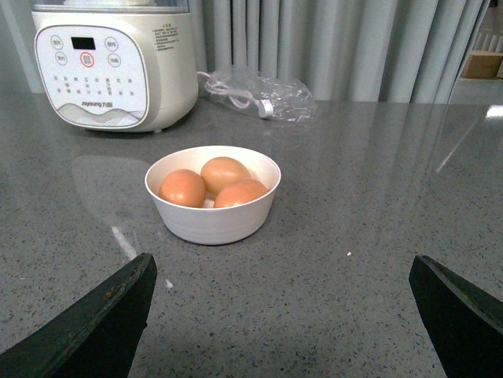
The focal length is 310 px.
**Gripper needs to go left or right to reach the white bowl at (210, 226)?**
Going by the photo, left.

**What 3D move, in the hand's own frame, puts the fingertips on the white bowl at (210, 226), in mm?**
The gripper should go 41 mm left, 74 mm down and 121 mm forward.

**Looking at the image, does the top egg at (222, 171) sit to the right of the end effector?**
No.

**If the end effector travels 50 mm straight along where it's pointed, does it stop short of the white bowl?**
Yes.

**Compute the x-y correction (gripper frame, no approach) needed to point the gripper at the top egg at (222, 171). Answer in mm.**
The in-plane displacement from the gripper axis to the top egg at (222, 171) amounts to 36 mm left and 60 mm down.

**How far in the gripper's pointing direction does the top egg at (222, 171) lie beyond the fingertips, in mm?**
About 189 mm.

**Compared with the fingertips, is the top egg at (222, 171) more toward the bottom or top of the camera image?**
The top egg at (222, 171) is nearer the top of the camera image than the fingertips.

